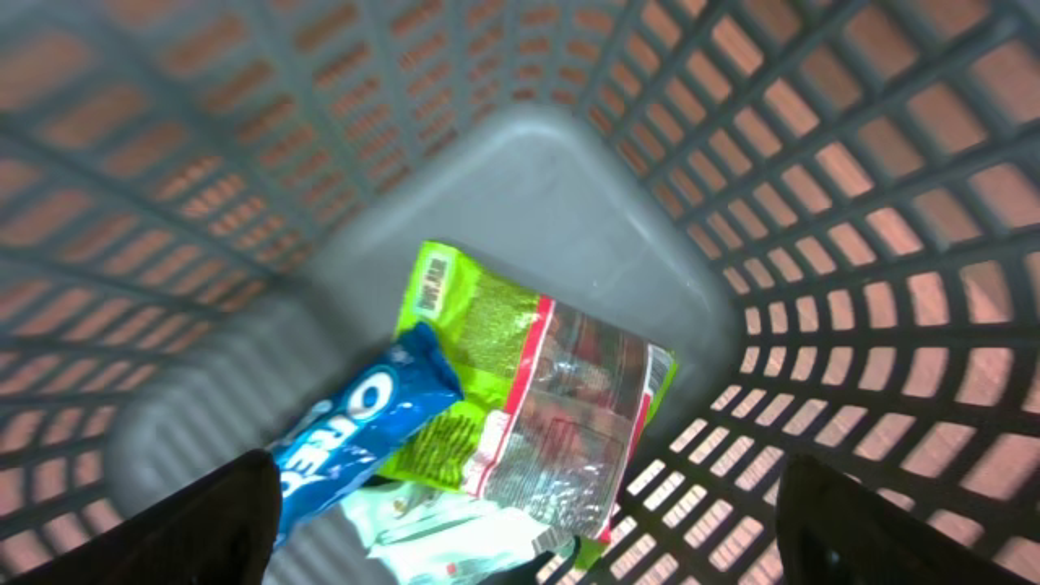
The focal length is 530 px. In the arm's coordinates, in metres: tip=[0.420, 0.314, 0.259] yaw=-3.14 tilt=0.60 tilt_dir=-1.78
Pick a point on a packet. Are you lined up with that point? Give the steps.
Packet: pixel (525, 447)
Spot straight below the gripper: (466, 399)
Offset right in the image ≈ 0.032 m
Offset up in the image ≈ -0.025 m
Image right, in the arm's axes = (cos(yaw), sin(yaw)) = (cos(-3.14), sin(-3.14)) = (-1.000, -0.002)
Image up, in the arm's axes = (-sin(yaw), cos(yaw)) = (0.002, -1.000)
Move = offset right · image right + offset up · image up = 0.032 · (-1.000, -0.002) + (-0.025) · (0.002, -1.000) = (-0.032, 0.025) m
Goal = tip + move = (0.420, 0.314) + (-0.032, 0.025) = (0.388, 0.339) m
Length of the move = √((-0.032)² + 0.025²) = 0.041 m
Lined up (within 0.02 m)? 0.041 ≥ 0.02, so no
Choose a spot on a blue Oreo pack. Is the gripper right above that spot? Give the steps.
Blue Oreo pack: pixel (359, 424)
Spot straight below the gripper: (466, 399)
Offset right in the image ≈ -0.056 m
Offset up in the image ≈ -0.013 m
Image right, in the arm's axes = (cos(yaw), sin(yaw)) = (cos(-3.14), sin(-3.14)) = (-1.000, -0.002)
Image up, in the arm's axes = (-sin(yaw), cos(yaw)) = (0.002, -1.000)
Move = offset right · image right + offset up · image up = -0.056 · (-1.000, -0.002) + (-0.013) · (0.002, -1.000) = (0.056, 0.013) m
Goal = tip + move = (0.420, 0.314) + (0.056, 0.013) = (0.476, 0.327) m
Length of the move = √(0.056² + 0.013²) = 0.057 m
Lined up (within 0.02 m)? 0.057 ≥ 0.02, so no
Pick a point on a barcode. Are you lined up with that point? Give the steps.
Barcode: pixel (658, 366)
Spot straight below the gripper: (466, 399)
Offset right in the image ≈ 0.117 m
Offset up in the image ≈ 0.020 m
Image right, in the arm's axes = (cos(yaw), sin(yaw)) = (cos(-3.14), sin(-3.14)) = (-1.000, -0.002)
Image up, in the arm's axes = (-sin(yaw), cos(yaw)) = (0.002, -1.000)
Move = offset right · image right + offset up · image up = 0.117 · (-1.000, -0.002) + 0.020 · (0.002, -1.000) = (-0.117, -0.020) m
Goal = tip + move = (0.420, 0.314) + (-0.117, -0.020) = (0.303, 0.294) m
Length of the move = √((-0.117)² + (-0.020)²) = 0.119 m
Lined up (within 0.02 m)? 0.119 ≥ 0.02, so no
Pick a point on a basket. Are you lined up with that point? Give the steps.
Basket: pixel (738, 169)
Spot straight below the gripper: (466, 399)
Offset right in the image ≈ 0.131 m
Offset up in the image ≈ 0.120 m
Image right, in the arm's axes = (cos(yaw), sin(yaw)) = (cos(-3.14), sin(-3.14)) = (-1.000, -0.002)
Image up, in the arm's axes = (-sin(yaw), cos(yaw)) = (0.002, -1.000)
Move = offset right · image right + offset up · image up = 0.131 · (-1.000, -0.002) + 0.120 · (0.002, -1.000) = (-0.131, -0.120) m
Goal = tip + move = (0.420, 0.314) + (-0.131, -0.120) = (0.289, 0.194) m
Length of the move = √((-0.131)² + (-0.120)²) = 0.178 m
Lined up (within 0.02 m)? 0.178 ≥ 0.02, so no
